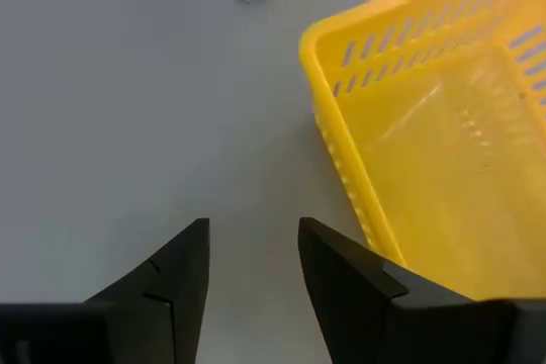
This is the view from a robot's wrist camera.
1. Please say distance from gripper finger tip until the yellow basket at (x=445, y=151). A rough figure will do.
4 inches
